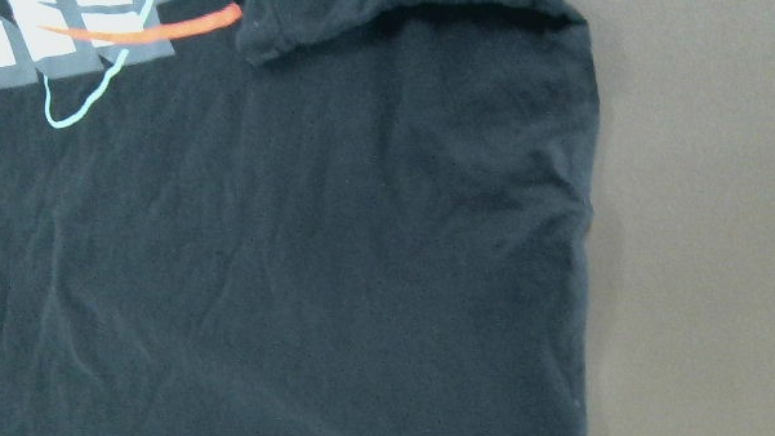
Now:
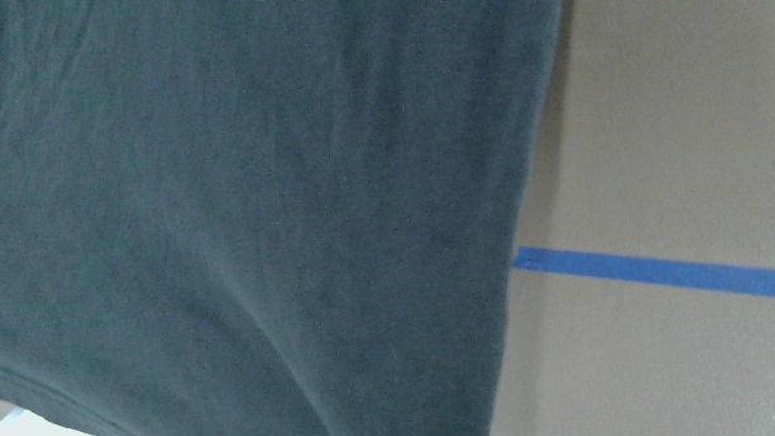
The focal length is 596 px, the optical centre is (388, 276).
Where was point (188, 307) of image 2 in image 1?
out of view
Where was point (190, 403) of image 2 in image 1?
out of view
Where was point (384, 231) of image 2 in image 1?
out of view
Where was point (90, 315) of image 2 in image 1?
out of view
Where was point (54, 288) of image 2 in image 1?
out of view
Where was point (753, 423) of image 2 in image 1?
out of view
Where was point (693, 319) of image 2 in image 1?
out of view
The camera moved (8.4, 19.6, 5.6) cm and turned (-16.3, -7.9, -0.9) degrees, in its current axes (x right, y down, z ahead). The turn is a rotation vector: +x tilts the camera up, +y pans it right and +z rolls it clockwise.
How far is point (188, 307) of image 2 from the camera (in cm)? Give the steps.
Same point in image 1: out of view, so can't triangulate
Depth by eye ≈ 26.5 cm
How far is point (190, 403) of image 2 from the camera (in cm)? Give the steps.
Same point in image 1: out of view, so can't triangulate
Depth by eye ≈ 26.2 cm
